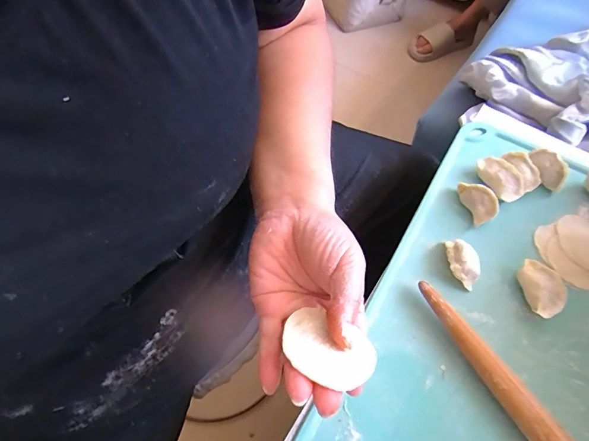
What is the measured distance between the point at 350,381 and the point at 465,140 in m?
0.36

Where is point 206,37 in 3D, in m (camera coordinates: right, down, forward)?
(-0.045, -0.094, 0.192)

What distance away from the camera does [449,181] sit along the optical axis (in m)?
0.43

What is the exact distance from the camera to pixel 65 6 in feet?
0.50

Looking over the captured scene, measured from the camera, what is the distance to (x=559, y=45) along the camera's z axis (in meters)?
0.72

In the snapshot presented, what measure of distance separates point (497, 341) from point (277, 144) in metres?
0.26

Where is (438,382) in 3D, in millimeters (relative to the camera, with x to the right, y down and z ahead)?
(123, 138, 321)

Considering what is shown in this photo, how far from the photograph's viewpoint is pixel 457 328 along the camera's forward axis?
32.5cm

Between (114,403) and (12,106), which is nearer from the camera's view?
(12,106)

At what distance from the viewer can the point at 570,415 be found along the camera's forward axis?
0.31 meters

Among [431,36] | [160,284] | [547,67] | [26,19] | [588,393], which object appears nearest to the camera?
[26,19]

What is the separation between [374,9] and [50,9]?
1474 mm

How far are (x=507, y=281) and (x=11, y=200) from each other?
0.40 m

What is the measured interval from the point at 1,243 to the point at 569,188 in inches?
20.10

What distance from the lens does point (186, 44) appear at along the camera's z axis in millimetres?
184

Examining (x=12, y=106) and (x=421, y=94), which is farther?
(x=421, y=94)

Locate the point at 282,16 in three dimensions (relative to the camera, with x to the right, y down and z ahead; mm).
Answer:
(-9, -151, 279)

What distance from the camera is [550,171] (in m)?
0.40

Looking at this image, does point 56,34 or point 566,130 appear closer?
point 56,34

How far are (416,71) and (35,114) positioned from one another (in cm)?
150.0

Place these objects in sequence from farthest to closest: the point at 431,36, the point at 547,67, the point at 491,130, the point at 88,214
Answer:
the point at 431,36
the point at 547,67
the point at 491,130
the point at 88,214

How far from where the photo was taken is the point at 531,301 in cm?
34.5

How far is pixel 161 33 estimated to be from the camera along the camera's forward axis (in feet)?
0.57
